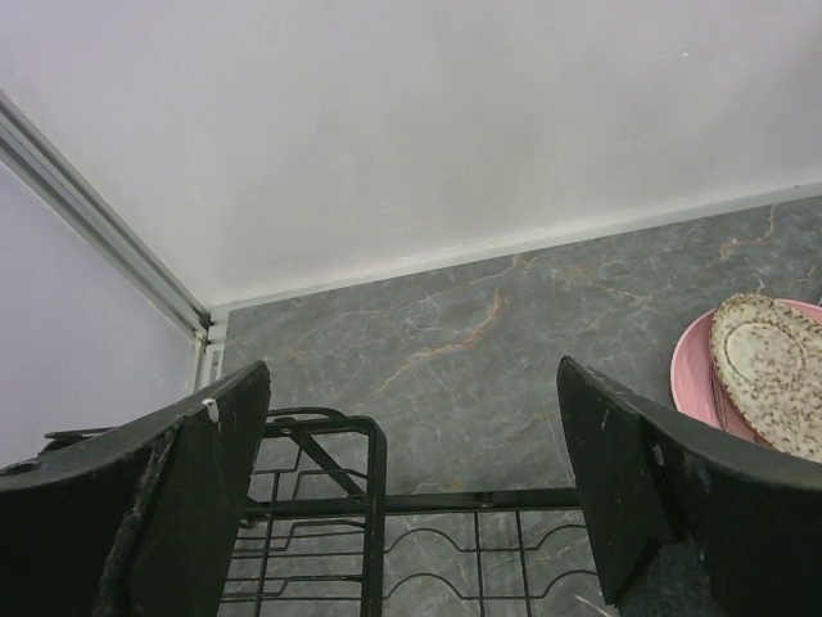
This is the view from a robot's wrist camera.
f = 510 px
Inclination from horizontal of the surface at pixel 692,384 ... 8°
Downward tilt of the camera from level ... 54°
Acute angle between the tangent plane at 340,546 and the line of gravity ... 88°
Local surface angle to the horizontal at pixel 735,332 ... 13°
